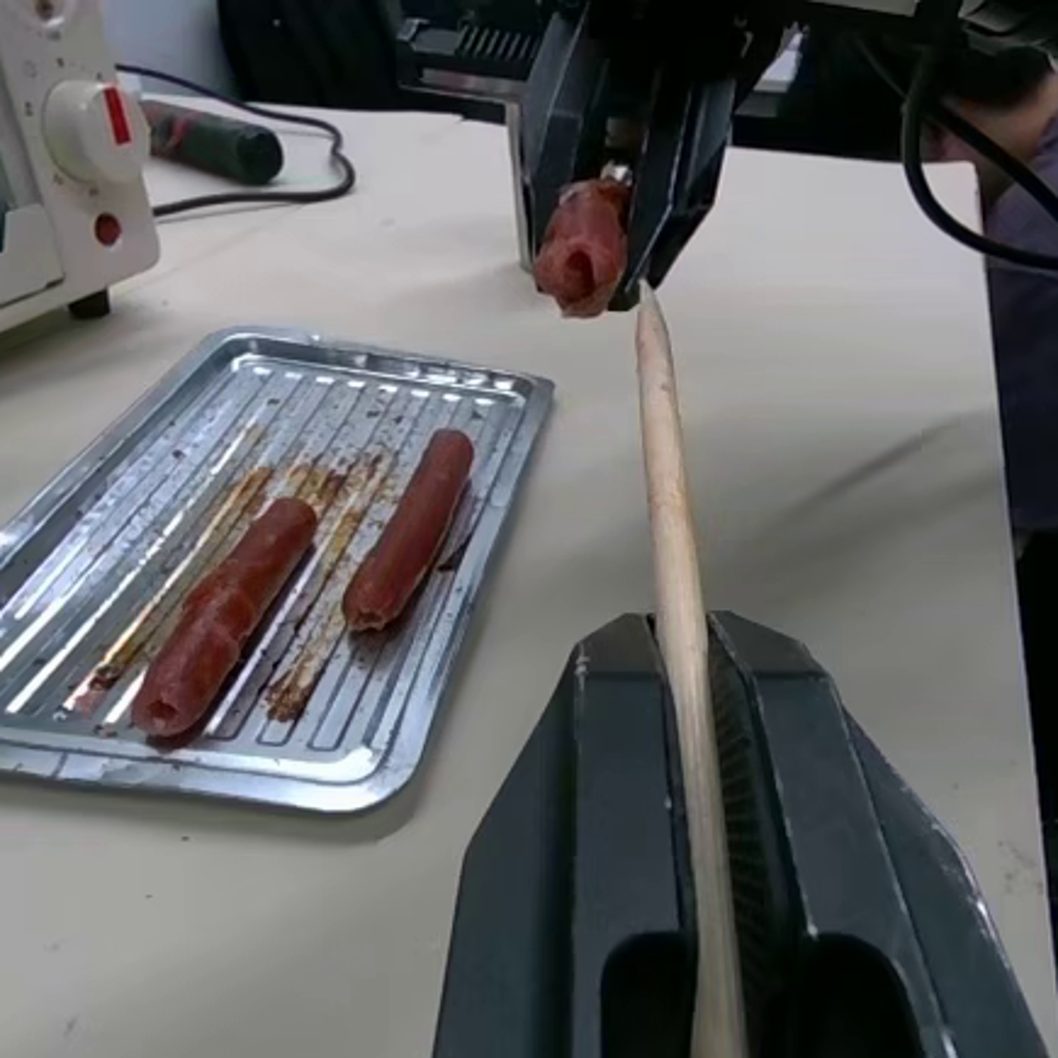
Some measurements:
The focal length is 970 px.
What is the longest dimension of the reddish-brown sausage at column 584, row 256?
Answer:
2.4 cm.
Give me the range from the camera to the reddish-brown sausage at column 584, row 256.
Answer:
15.8 cm.
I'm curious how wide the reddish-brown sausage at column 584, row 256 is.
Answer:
1.5 cm.
